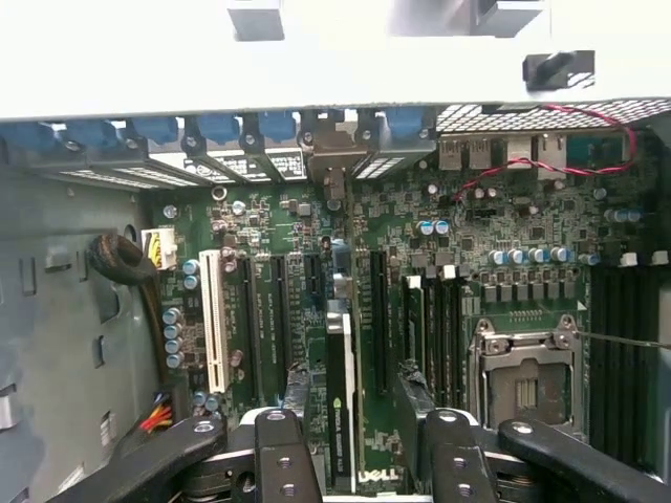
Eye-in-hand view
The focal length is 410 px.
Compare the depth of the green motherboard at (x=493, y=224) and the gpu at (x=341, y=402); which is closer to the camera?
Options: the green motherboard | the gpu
the gpu
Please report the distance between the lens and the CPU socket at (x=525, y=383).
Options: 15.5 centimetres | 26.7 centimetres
26.7 centimetres
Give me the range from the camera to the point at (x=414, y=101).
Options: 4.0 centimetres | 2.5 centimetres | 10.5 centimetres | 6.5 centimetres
10.5 centimetres
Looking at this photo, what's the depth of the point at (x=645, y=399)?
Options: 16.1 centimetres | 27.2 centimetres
27.2 centimetres
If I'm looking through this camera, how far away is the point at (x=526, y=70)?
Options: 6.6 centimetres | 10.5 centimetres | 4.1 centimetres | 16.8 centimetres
10.5 centimetres
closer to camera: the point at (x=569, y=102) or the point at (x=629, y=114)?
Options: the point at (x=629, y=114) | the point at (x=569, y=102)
the point at (x=569, y=102)
